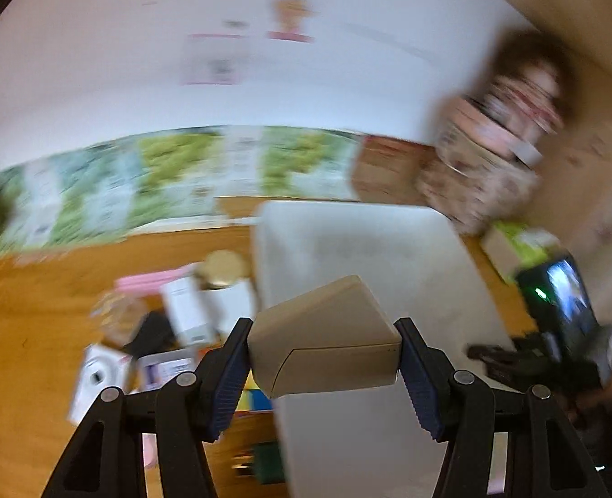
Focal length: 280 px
Could you check if the beige box at column 322, row 348 is closer to the camera than 0.13 m? Return a boolean.
True
Could you check if the spot at column 406, row 414 is closer to the camera than 0.5 m? Return a boolean.
True
Could you check if the spot at column 366, row 329 is closer to the camera than 0.057 m? Return a boolean.
False
Could you check if the spot at column 302, row 178 is closer to the camera than 1 m? Return a boolean.
True
Could you check if the spot at column 475, row 393 is closer to the camera than 0.1 m? Return a boolean.
True
Could you check if the spot at column 367, row 226 is closer to the camera than 0.2 m? Return a boolean.
False
